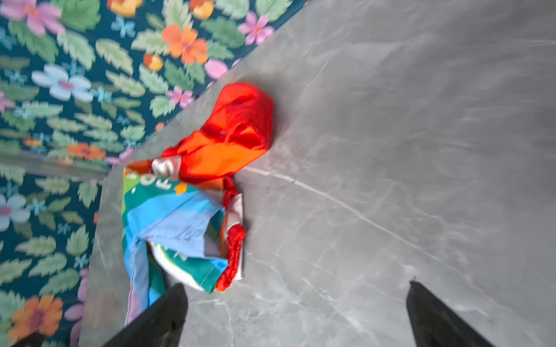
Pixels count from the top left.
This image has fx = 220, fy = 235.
Operator: which of the spot at (199, 165) and the point @ (183, 216) does the camera see from farther away
Robot: the spot at (199, 165)
Operator: If you measured straight from the spot at (222, 317) to the point @ (183, 216) with a ruler, what would you get?
Robot: ~14.6 centimetres
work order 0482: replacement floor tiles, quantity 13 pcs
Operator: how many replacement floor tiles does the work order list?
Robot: 13 pcs
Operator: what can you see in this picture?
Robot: a bunched-up colorful piece of fabric lies on a grey marble-look surface beside a dark floral-patterned backdrop, with two dark gripper fingertips at the bottom edge.
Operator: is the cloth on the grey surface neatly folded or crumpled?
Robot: crumpled up
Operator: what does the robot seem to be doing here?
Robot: probably handling or picking up a cloth
